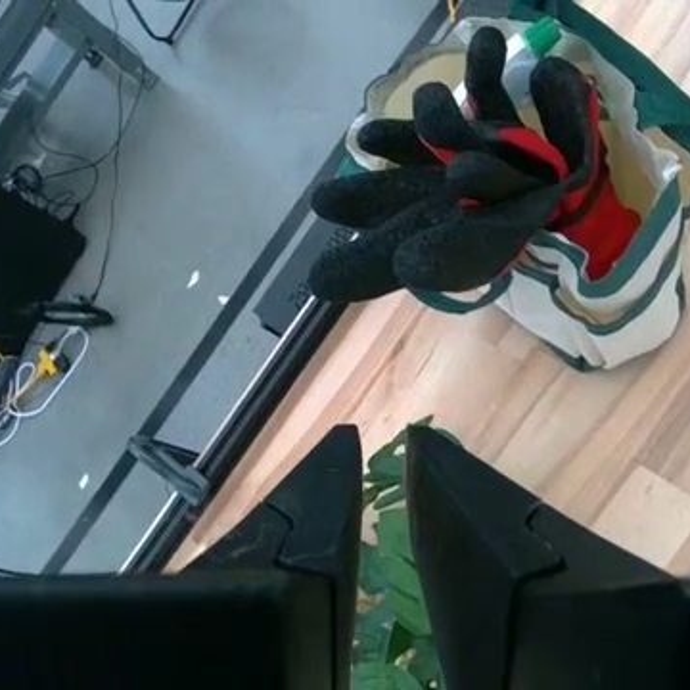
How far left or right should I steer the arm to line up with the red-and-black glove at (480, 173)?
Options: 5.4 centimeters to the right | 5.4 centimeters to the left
5.4 centimeters to the right
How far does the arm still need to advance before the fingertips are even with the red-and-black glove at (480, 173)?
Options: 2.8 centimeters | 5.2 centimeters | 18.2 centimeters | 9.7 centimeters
18.2 centimeters
